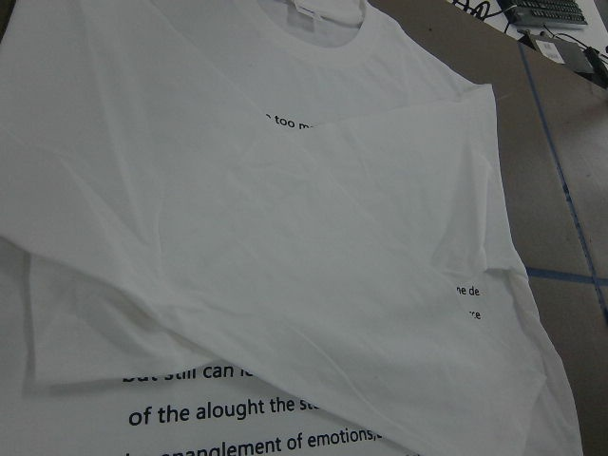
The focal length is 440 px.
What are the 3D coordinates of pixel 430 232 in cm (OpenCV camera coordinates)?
(12.0, 0.2, 41.9)

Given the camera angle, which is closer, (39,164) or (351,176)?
(39,164)

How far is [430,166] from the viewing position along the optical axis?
459mm

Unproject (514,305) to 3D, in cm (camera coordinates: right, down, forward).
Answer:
(21.2, 7.6, 44.7)

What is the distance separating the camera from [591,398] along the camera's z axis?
0.462 metres

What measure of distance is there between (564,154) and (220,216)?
564mm

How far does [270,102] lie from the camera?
1.244 feet

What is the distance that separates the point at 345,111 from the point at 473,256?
0.597 feet

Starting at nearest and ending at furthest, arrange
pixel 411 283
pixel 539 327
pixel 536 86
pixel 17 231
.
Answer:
pixel 17 231 < pixel 411 283 < pixel 539 327 < pixel 536 86

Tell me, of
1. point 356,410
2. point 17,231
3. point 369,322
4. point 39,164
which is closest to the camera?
point 17,231

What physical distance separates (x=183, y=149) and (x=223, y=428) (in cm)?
18.8

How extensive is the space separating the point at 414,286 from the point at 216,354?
18.7 centimetres

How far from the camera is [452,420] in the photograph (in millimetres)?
349

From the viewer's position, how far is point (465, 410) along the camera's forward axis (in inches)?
14.15

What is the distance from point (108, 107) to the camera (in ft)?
0.980

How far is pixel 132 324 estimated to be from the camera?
0.250m

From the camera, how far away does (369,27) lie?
0.497m

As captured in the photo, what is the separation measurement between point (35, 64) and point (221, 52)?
14.2 cm

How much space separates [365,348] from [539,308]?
25.0 cm

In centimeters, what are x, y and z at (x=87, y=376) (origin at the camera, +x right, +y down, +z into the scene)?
(-11.4, 7.7, 23.3)

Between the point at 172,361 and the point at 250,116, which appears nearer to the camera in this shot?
the point at 172,361

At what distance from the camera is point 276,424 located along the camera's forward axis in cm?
27.9
